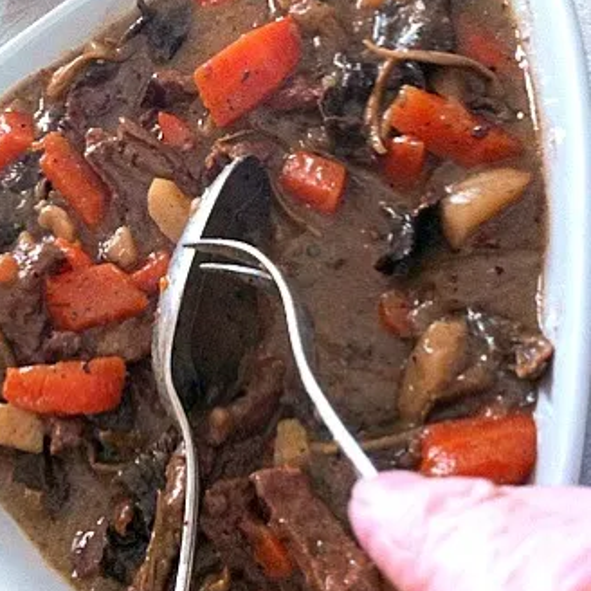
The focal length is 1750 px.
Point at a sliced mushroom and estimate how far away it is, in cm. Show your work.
Pixel: (431, 368)
Edges: (404, 422), (456, 319)
Span in pixels = √((456 - 404)² + (422 - 319)²) = 115 px
True span ≈ 3.4 cm
Depth = focal length × true span / span in pixels = 1750 × 3.4 / 115 = 51.7 cm
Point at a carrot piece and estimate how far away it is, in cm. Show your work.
Pixel: (451, 128)
Edges: (391, 105), (518, 154)
Span in pixels = √((518 - 391)² + (154 - 105)²) = 136 px
True span ≈ 4.2 cm
Depth = focal length × true span / span in pixels = 1750 × 4.2 / 136 = 54.0 cm
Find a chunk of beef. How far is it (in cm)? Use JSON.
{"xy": [155, 559], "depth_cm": 52.2}
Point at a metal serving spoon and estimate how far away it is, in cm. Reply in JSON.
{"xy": [200, 354], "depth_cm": 53.1}
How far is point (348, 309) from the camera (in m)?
0.535
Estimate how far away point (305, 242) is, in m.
0.552
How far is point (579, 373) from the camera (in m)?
0.476
